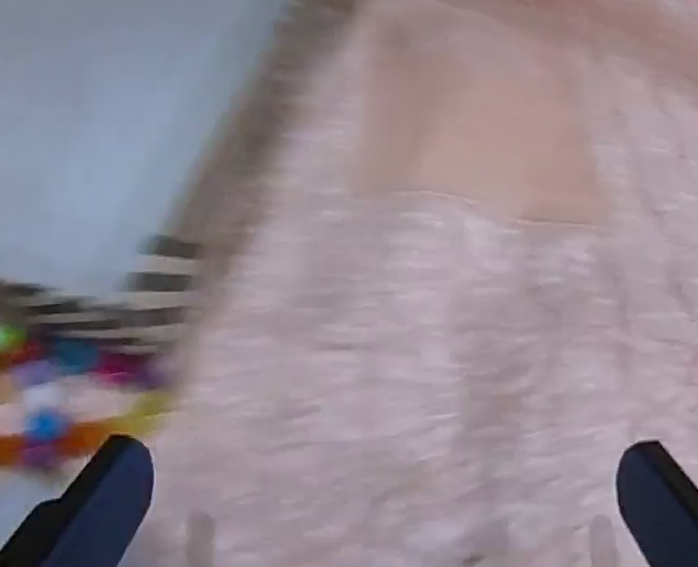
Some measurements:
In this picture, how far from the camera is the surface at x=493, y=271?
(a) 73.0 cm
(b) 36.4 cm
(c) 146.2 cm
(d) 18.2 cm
d
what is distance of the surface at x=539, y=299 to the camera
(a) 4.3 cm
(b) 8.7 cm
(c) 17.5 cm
c
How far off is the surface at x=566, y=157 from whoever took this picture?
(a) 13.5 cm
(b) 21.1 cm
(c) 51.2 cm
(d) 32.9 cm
b
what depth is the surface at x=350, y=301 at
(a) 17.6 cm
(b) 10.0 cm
a
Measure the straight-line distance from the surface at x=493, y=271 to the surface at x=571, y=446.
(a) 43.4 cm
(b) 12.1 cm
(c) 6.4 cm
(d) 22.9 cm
c
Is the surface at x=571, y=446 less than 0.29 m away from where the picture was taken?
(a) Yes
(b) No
a
